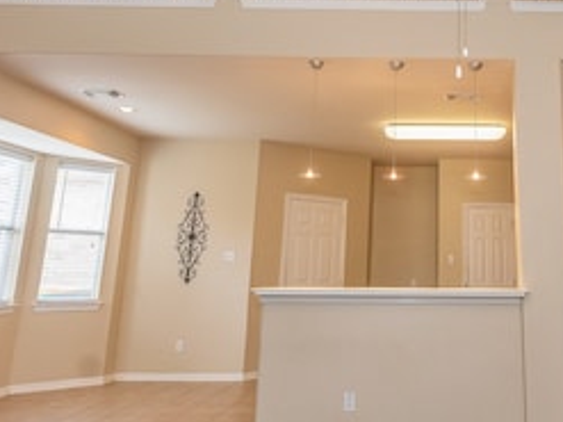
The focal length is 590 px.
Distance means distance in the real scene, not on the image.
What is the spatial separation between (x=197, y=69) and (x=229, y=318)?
3.40 m

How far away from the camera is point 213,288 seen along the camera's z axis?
24.1 ft

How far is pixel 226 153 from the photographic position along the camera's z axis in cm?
739

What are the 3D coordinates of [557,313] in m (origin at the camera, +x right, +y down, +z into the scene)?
(1.84, 0.69, 3.76)

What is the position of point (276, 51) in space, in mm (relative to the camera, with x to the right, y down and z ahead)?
(-10, -1152, 4261)

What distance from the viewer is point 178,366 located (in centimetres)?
742

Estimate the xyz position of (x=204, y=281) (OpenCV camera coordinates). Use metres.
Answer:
(-0.77, 0.75, 7.38)

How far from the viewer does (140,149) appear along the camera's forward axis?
7.60 meters

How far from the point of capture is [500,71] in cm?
414

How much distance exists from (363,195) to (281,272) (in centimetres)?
152

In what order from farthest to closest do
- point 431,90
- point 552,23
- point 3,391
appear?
point 3,391 → point 431,90 → point 552,23

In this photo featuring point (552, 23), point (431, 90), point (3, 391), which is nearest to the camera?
point (552, 23)

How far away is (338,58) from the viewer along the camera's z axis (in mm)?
4171

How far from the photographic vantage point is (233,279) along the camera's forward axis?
23.9 feet

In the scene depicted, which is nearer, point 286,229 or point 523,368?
point 523,368

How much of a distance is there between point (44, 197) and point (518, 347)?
515 cm

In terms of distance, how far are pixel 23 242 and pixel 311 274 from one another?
3025 mm

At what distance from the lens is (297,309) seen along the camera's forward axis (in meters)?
4.28

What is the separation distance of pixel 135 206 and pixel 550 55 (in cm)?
525

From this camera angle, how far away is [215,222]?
24.2 feet

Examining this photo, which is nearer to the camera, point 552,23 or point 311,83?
point 552,23

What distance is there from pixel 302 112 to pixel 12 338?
11.8 ft

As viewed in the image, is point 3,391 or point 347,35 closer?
point 347,35
